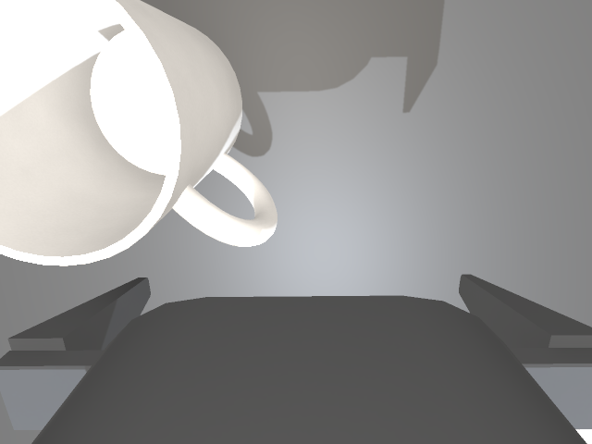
What depth does the camera see the mug near 114,130 at (m)?
roughly 0.196 m

Which is more close to camera, the spot at 420,212 or the spot at 463,11?
the spot at 463,11

Depth difference? the spot at 160,276 vs. the spot at 133,62. Give it in m.
roughly 0.048 m

Is the spot at 24,293 more remote from the camera than the spot at 552,317?
yes

What's the depth to the spot at 555,20 (m)?
roughly 0.178 m

Give an estimate of the distance between the spot at 552,317 and the mug near 114,130. Give it in m.
roughly 0.206 m

